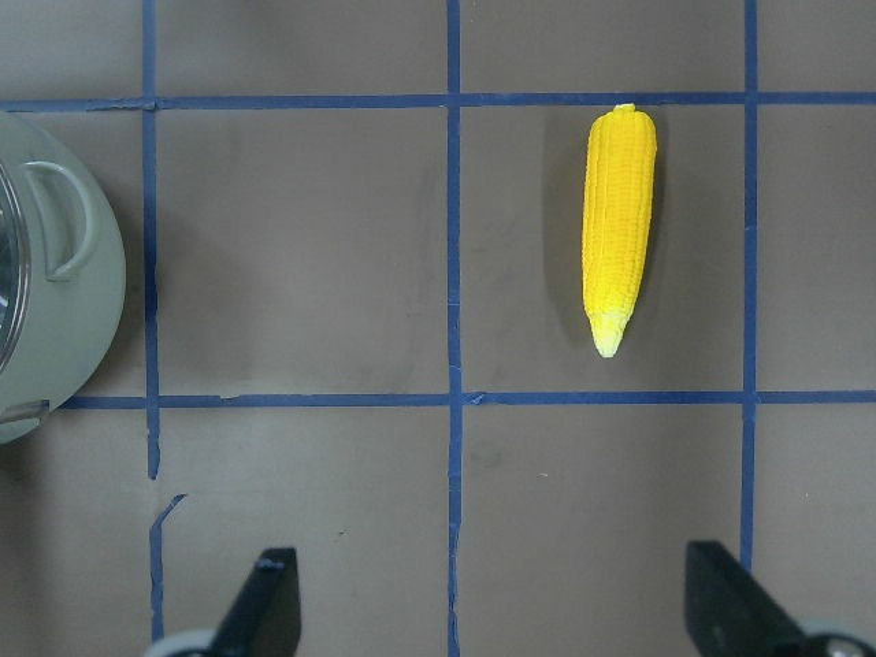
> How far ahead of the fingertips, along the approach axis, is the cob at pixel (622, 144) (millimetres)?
318
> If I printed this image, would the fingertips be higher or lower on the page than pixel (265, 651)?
higher
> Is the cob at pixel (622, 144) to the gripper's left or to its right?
right
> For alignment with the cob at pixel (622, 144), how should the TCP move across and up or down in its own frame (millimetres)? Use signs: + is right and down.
116, -160
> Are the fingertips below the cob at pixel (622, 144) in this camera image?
yes
